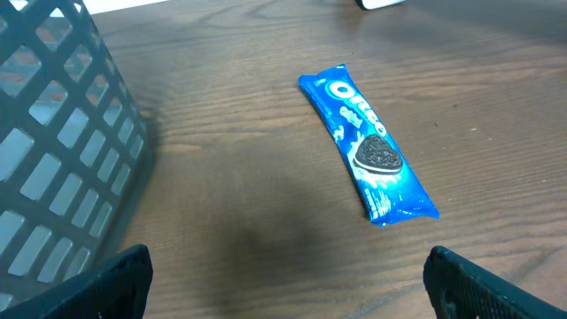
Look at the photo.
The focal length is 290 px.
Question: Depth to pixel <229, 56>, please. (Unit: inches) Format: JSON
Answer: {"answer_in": 15.8}

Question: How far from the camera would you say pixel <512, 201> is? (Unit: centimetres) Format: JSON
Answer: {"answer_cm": 25.7}

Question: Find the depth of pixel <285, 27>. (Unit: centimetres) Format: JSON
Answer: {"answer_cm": 42.9}

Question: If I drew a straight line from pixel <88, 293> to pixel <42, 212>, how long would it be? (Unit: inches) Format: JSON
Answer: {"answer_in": 5.2}

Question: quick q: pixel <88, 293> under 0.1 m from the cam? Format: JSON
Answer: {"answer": true}

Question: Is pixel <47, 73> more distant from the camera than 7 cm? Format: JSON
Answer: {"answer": true}

